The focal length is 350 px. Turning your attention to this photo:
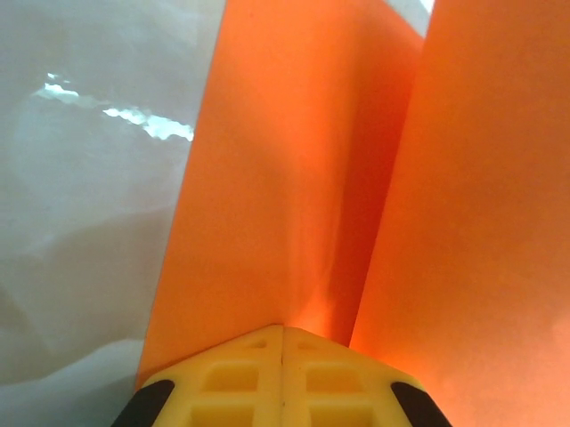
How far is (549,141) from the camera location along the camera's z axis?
0.06m

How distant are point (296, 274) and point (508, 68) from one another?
6.2 centimetres

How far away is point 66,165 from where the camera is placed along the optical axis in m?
0.04

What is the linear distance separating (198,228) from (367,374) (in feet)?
0.14

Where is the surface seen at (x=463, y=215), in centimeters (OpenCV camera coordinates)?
(3.8, 0.0, 7.3)

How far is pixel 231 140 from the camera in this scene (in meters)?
0.07

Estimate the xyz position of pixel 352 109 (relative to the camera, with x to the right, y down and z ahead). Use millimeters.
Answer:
(19, -27, 89)

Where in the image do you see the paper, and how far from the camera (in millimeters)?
[285,178], 78 millimeters

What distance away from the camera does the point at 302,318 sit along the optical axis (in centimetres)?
9.7

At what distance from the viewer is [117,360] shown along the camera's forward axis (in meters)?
0.06

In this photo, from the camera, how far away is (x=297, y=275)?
0.09 metres

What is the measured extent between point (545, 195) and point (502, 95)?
0.02 meters

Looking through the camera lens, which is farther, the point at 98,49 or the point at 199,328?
the point at 199,328

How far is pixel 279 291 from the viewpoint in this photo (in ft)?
0.28

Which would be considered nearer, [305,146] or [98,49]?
[98,49]

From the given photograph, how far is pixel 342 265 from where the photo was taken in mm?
103
